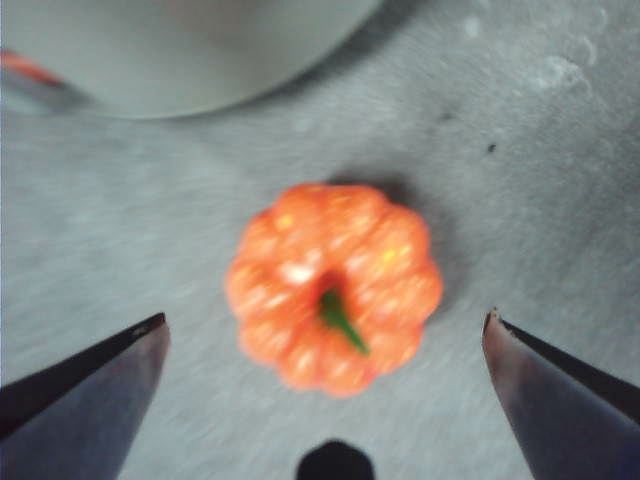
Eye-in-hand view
grip width for the orange pumpkin seen at (x=334, y=282) - 3 inches.
camera range to the green stem seen at (x=332, y=310) - 7 inches.
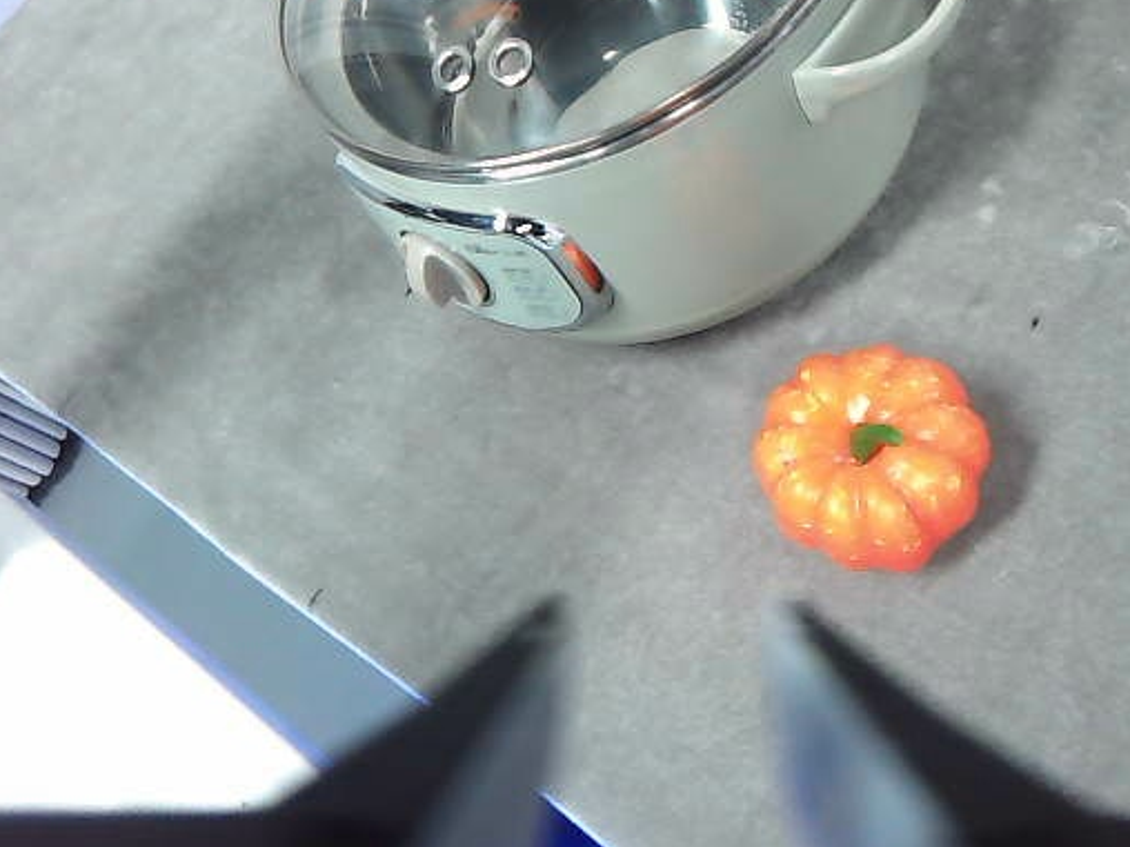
camera range to the orange pumpkin seen at (x=873, y=445) - 14 inches.
